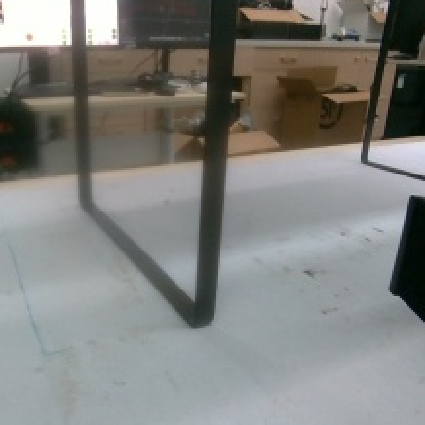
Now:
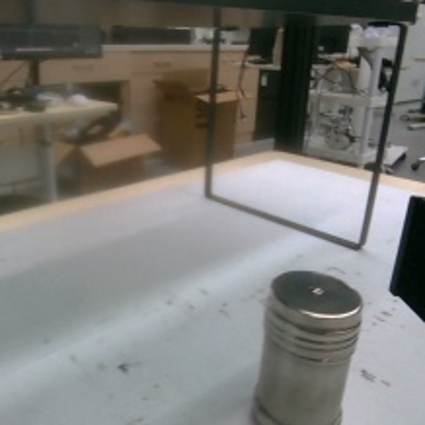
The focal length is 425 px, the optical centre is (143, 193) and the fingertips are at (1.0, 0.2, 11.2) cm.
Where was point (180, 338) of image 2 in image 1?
[361, 259]
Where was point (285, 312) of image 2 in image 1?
out of view
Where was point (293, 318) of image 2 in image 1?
out of view
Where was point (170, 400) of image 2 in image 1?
[363, 300]
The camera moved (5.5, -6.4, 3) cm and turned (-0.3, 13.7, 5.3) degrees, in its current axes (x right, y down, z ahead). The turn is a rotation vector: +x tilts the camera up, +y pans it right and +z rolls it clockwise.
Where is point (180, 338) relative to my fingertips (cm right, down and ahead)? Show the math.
Match in image 1: (361, 259)
Lens distortion: small
Corrected for the turn = (361, 259) rotated by (0.3, -13.7, -5.3) degrees = (249, 237)
Parallax in y = 237 - 338 = -101 px
Pixels from centre = 237 - 193 = 44 px
Depth = (focal length × move down - pixels from centre × move ahead) / parallax = (425 × (-6.4) - 44 × 3) / (-101) = (-2720 - 132) / (-101) = -2852 / (-101) = 28.2 cm
Right of the camera = (x - centre x) × depth / focal length = (180 - 143) × 28.2 / 425 = 2.5 cm
Down from the camera = (y - centre y) × depth / focal length = (338 - 193) × 28.2 / 425 = 9.6 cm
From the fingertips = (right, down, depth) - fingertips = (2.5, 9.6, 28.2) - (1.0, 0.2, 11.2) = (1.5, 9.4, 17.0) cm
Between the fingers? no
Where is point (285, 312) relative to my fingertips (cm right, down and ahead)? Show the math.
Match in image 1: out of view, so can't triangulate
Depth ≈ 18.4 cm
Right of the camera = (x - centre x) × depth / focal length = (285 - 143) × 18.4 / 425 = 6.1 cm
Down from the camera = (y - centre y) × depth / focal length = (312 - 193) × 18.4 / 425 = 5.2 cm
From the fingertips = (right, down, depth) - fingertips = (6.1, 5.2, 18.4) - (1.0, 0.2, 11.2) = (5.1, 5.0, 7.2) cm
Between the fingers? no
